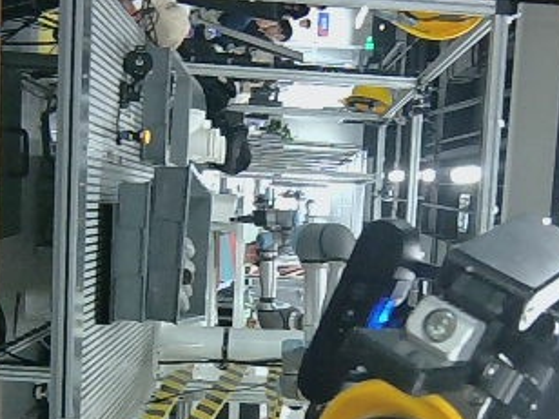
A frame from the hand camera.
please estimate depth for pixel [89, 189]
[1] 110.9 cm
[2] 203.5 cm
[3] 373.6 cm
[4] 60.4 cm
2
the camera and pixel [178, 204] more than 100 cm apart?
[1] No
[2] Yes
2
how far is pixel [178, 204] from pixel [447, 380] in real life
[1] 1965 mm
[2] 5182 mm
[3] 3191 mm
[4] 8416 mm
1
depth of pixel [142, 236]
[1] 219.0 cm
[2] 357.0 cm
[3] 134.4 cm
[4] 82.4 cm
1
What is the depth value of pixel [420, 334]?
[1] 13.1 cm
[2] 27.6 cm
2
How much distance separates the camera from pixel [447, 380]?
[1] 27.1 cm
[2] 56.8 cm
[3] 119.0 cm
1
